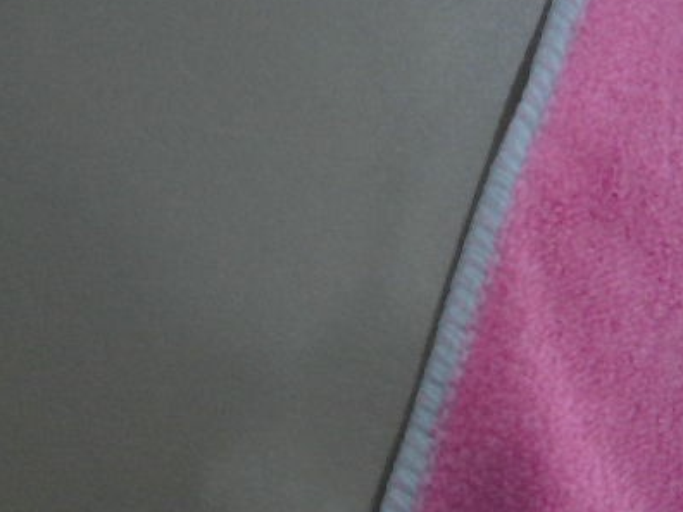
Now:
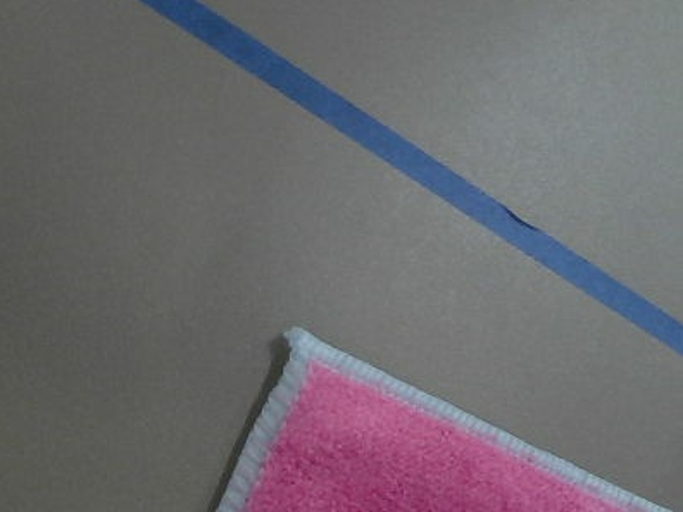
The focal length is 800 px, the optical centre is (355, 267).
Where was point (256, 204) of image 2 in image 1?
out of view
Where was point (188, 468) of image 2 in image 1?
out of view
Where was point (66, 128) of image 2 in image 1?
out of view
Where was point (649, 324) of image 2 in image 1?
out of view
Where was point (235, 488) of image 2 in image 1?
out of view
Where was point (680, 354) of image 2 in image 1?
out of view
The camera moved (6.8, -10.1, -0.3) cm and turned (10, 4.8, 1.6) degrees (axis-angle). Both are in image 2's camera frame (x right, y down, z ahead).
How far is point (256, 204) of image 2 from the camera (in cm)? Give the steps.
In image 1: out of view, so can't triangulate
Depth ~ 22.1 cm
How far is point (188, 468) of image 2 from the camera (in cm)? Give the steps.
In image 1: out of view, so can't triangulate
Depth ~ 20.1 cm
